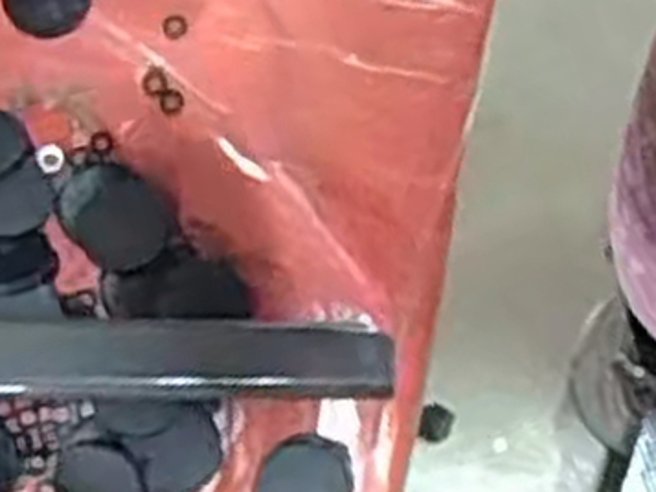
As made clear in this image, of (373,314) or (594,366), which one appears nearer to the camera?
(373,314)

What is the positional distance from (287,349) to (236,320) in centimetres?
2.2

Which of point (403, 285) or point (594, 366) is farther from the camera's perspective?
point (594, 366)

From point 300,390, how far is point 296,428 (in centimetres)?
2.2

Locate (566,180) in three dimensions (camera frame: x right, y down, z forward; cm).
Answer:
(24.4, -6.7, 147.4)

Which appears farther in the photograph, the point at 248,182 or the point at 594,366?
the point at 594,366

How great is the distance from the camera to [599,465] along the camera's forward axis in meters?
1.339

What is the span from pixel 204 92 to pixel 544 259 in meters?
0.960

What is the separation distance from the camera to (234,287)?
0.554 metres

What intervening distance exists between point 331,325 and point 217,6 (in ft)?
0.450

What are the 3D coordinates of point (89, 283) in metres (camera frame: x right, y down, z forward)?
(-0.091, 0.014, 0.568)

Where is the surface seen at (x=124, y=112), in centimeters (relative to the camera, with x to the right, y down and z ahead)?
(-8.0, -5.2, 57.6)

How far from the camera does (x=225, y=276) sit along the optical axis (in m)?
0.555

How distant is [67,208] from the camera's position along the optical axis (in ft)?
1.853

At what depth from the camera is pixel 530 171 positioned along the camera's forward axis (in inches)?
57.73

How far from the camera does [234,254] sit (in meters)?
0.559

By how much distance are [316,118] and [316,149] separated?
1.3cm

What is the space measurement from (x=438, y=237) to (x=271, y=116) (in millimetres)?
81

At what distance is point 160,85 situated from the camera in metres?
0.576

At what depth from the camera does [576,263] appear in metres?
1.494

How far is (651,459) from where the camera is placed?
3.972ft
